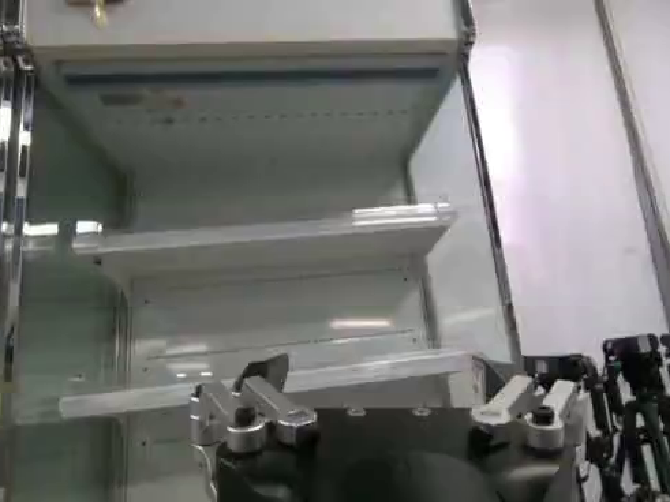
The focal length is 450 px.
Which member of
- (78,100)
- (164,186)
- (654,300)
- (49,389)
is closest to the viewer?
(49,389)

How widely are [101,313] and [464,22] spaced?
114.1 cm

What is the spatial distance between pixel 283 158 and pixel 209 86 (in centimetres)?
39.9

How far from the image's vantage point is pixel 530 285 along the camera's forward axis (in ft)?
5.49

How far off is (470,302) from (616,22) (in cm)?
181.5

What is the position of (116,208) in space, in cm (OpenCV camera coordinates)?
(-65.5, -12.9, 137.7)

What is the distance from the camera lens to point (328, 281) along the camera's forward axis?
140.4 cm

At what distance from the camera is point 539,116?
6.134ft

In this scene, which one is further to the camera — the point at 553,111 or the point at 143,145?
the point at 553,111

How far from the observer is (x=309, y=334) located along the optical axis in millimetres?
1353

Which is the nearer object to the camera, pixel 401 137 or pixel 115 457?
pixel 115 457

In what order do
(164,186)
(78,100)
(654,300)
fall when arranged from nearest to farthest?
(78,100) < (164,186) < (654,300)

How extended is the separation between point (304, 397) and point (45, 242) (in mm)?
754

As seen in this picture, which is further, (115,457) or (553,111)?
(553,111)

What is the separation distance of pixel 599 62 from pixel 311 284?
1.68 metres

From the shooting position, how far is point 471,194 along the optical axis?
3.360 ft

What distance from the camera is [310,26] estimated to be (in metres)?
0.98

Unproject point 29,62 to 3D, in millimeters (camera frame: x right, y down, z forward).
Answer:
(-617, -382, 935)

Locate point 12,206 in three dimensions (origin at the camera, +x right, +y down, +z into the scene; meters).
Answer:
(-0.604, -0.083, 0.866)

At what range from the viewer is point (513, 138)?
1.83m

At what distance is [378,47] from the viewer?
100.6cm

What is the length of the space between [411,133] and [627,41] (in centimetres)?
141.7

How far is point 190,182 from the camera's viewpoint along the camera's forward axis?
4.777ft
